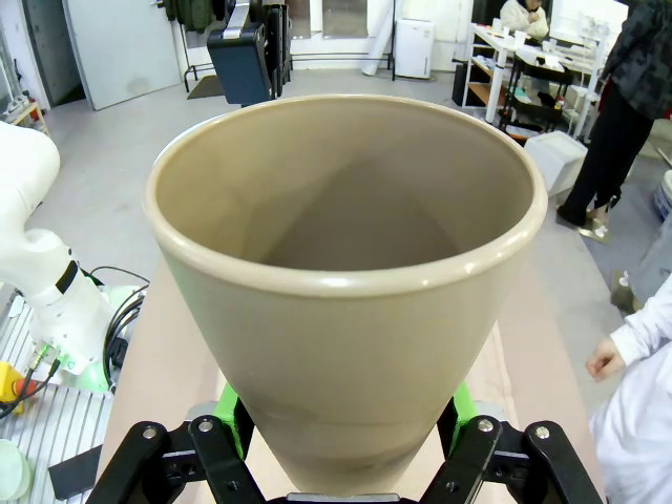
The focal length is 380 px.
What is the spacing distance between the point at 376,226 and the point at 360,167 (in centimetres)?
2.1

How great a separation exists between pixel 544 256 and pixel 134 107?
3.75 m

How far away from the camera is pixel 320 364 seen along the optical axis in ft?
0.21

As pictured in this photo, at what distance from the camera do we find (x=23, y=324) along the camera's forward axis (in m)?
0.63

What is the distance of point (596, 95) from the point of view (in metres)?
2.10

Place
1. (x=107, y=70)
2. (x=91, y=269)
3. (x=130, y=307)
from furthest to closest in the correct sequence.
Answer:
1. (x=107, y=70)
2. (x=91, y=269)
3. (x=130, y=307)

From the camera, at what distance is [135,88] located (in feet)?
11.00

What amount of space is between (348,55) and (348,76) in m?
0.25

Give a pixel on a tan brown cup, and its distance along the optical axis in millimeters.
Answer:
[347,314], 54 millimeters

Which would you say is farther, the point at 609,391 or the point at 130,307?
the point at 609,391

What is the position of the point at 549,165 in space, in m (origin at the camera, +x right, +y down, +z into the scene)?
(1.235, -0.573, 1.924)

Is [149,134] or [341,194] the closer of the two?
[341,194]

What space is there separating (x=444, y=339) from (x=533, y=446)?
0.05 m

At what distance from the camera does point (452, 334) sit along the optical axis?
0.06 metres

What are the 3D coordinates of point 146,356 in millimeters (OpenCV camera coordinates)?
(-253, 123, 451)

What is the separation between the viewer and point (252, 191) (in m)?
0.11

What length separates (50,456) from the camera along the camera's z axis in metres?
0.46

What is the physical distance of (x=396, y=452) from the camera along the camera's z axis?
101 millimetres
